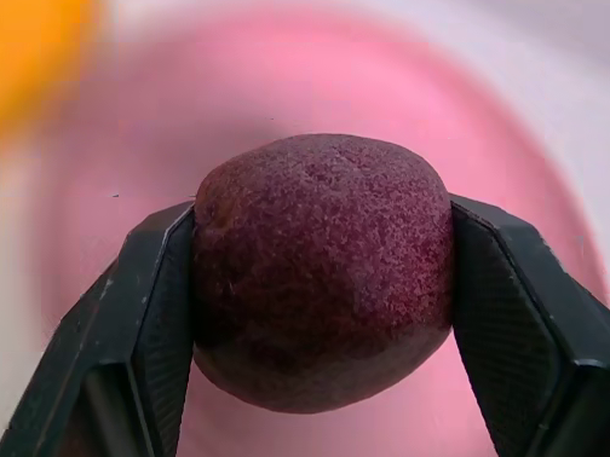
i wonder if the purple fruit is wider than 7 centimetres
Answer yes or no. No.
